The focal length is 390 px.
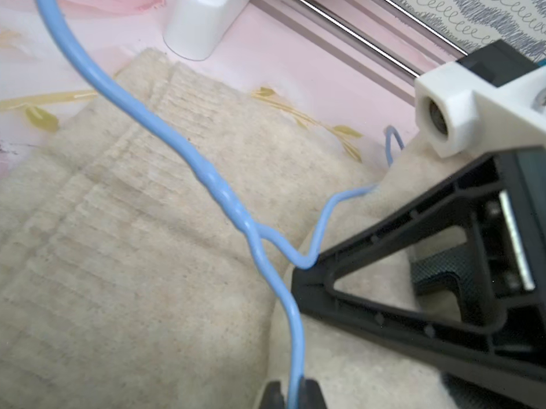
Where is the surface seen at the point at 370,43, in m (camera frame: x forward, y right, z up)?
(0.350, 0.091, 0.142)

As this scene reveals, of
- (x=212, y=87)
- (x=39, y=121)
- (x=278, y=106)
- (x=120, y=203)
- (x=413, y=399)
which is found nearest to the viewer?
(x=413, y=399)

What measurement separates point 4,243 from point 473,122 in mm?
189

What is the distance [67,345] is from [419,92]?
165mm

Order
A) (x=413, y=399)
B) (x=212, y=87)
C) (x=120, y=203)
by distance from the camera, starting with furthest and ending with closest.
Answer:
1. (x=212, y=87)
2. (x=120, y=203)
3. (x=413, y=399)

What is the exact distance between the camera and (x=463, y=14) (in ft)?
1.854

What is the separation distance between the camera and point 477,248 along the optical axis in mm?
107

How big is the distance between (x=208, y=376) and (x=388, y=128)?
26.5 centimetres

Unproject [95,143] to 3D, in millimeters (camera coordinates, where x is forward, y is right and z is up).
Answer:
(187, -83, 28)

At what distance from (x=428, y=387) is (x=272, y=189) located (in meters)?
0.116

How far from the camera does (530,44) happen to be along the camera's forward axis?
570 mm

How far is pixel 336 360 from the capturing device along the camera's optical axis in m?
0.139

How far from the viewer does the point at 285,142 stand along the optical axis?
238mm

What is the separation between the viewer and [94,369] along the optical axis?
0.442 ft

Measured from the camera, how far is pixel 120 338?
0.469 ft

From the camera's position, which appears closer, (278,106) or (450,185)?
(450,185)

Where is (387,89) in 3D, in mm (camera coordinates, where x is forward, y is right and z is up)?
(391, 119, 112)

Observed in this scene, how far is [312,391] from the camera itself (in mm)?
89

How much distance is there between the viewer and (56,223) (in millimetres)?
157

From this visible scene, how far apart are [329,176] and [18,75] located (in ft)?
0.581

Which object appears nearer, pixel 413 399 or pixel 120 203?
pixel 413 399

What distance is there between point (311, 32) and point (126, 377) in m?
0.341

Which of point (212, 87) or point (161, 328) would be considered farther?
point (212, 87)
